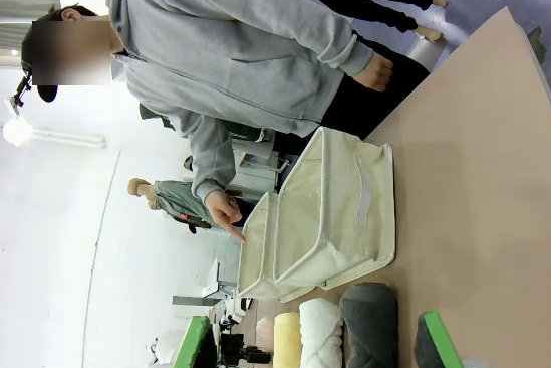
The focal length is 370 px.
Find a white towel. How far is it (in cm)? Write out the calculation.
Pixel: (322, 322)
Opposite edges: (301, 357), (342, 357)
Size in the image = 342 − 301 = 41 px
Actual size ≈ 7.5 cm
Depth = focal length × actual size / size in the image = 370 × 7.5 / 41 = 67.7 cm
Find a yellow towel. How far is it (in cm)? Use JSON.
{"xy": [286, 357], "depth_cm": 78.8}
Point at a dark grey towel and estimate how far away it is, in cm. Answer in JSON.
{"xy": [368, 306], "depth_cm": 50.7}
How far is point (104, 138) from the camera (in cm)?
548.1
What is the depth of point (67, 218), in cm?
479.9
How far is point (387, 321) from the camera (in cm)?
50.3
